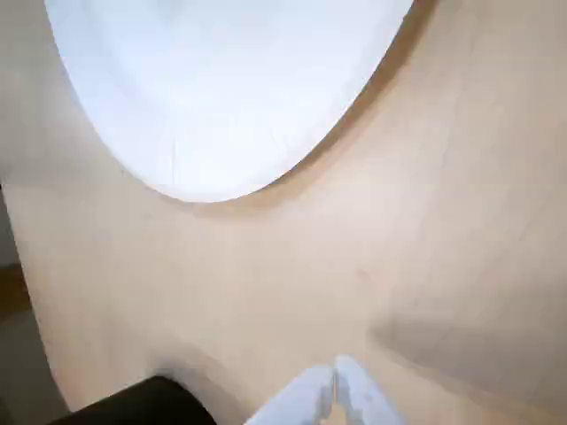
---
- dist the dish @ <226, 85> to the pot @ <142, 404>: 19.5 cm
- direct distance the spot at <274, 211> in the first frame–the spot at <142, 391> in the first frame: 16.6 cm
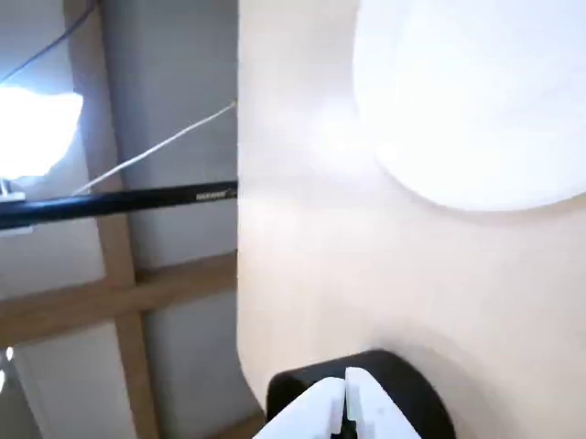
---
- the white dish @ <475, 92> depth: 16.2 cm
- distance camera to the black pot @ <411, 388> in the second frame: 21.4 cm
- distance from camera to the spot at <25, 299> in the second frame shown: 65.9 cm
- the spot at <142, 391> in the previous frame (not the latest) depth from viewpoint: 20.8 cm
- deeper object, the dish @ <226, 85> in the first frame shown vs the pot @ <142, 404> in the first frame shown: the pot
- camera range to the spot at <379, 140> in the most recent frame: 20.7 cm
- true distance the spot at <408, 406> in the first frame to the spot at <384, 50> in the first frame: 12.2 cm
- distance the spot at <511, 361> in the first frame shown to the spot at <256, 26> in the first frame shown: 13.3 cm
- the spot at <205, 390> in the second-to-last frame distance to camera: 20.1 cm
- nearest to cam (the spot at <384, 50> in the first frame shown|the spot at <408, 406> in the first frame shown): the spot at <384, 50> in the first frame shown
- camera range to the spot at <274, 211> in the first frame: 12.7 cm
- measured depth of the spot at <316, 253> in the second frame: 28.7 cm
